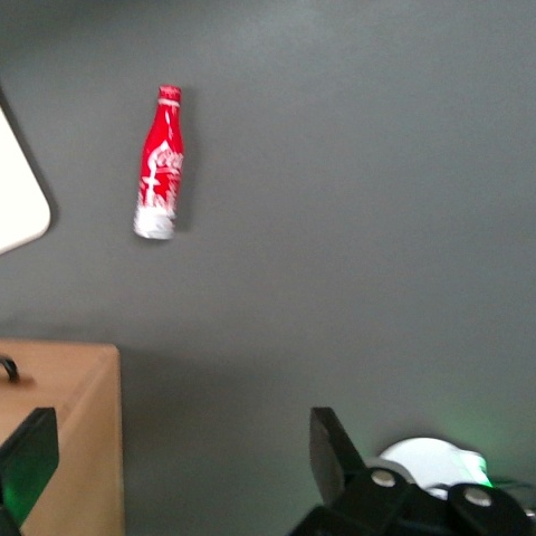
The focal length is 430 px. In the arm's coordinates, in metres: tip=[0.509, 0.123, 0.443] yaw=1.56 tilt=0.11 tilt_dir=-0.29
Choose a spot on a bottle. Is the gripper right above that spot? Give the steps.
Bottle: at (162, 153)
Spot straight below the gripper: (210, 230)
Error right in the picture ≈ -0.055 m
Error up in the picture ≈ 0.102 m
Picture right, in the arm's axes = (cos(yaw), sin(yaw)) = (cos(1.56), sin(1.56)) = (0.011, 1.000)
Picture up, in the arm's axes = (-sin(yaw), cos(yaw)) = (-1.000, 0.011)
Move = error right * picture right + error up * picture up = -0.055 * (0.011, 1.000) + 0.102 * (-1.000, 0.011) = (-0.103, -0.054) m
Goal = tip + move = (0.509, 0.123) + (-0.103, -0.054) = (0.406, 0.069) m
Length of the move = sqrt((-0.103)^2 + (-0.054)^2) = 0.116 m
Lined up (within 0.02 m)? 0.116 >= 0.02, so no
